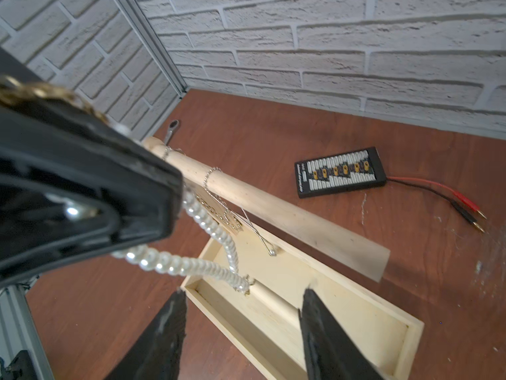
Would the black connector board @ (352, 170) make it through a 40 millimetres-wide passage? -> No.
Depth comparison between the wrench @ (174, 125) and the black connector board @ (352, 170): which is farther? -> The wrench.
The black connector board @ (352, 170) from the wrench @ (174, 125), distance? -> 19.6 inches.
